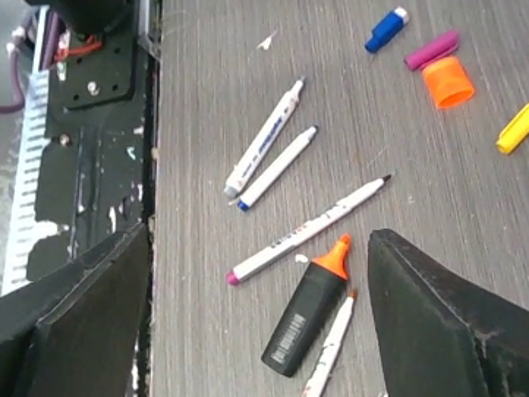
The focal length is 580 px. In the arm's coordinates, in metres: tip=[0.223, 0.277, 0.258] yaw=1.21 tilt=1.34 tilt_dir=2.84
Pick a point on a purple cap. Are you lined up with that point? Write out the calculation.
Purple cap: at (443, 46)
Where the gripper would land, going straight down: (365, 364)
Offset right in the image ≈ 0.077 m
Offset up in the image ≈ 0.218 m
Image right, in the arm's axes = (cos(yaw), sin(yaw)) = (cos(1.21), sin(1.21)) = (0.353, 0.936)
Image up, in the arm's axes = (-sin(yaw), cos(yaw)) = (-0.936, 0.353)
Move = offset right × image right + offset up × image up = 0.077 × (0.353, 0.936) + 0.218 × (-0.936, 0.353) = (-0.177, 0.149) m
Target = tip + move = (0.223, 0.277) + (-0.177, 0.149) = (0.046, 0.426) m
Length of the move = √((-0.177)² + 0.149²) = 0.231 m
Lined up (within 0.02 m)? 0.231 ≥ 0.02, so no
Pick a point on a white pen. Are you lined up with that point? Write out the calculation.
White pen: at (248, 164)
Where the gripper would land, going straight down: (365, 364)
Offset right in the image ≈ -0.075 m
Offset up in the image ≈ 0.147 m
Image right, in the arm's axes = (cos(yaw), sin(yaw)) = (cos(1.21), sin(1.21)) = (0.353, 0.936)
Image up, in the arm's axes = (-sin(yaw), cos(yaw)) = (-0.936, 0.353)
Move = offset right × image right + offset up × image up = -0.075 × (0.353, 0.936) + 0.147 × (-0.936, 0.353) = (-0.164, -0.018) m
Target = tip + move = (0.223, 0.277) + (-0.164, -0.018) = (0.059, 0.259) m
Length of the move = √((-0.164)² + (-0.018)²) = 0.165 m
Lined up (within 0.02 m)? 0.165 ≥ 0.02, so no
